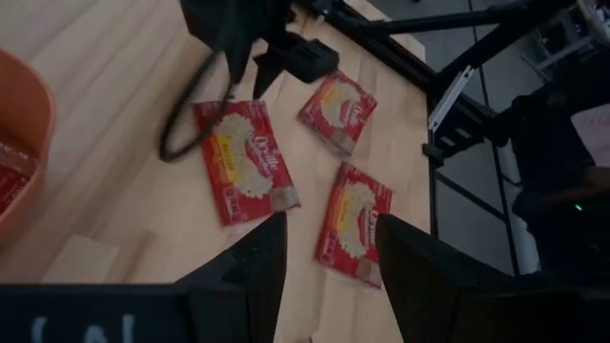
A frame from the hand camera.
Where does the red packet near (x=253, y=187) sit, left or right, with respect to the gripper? left
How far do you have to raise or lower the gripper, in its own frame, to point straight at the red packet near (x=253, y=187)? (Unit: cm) 9.0 cm down
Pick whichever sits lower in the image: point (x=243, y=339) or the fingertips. point (x=243, y=339)
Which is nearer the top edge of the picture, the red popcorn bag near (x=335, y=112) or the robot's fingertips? the red popcorn bag near (x=335, y=112)
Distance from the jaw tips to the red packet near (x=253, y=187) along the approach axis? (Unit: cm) ~25.7 cm
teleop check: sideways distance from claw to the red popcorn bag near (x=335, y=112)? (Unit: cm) 3.6 cm to the right
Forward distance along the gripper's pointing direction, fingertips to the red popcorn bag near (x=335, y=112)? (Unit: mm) ~417 mm
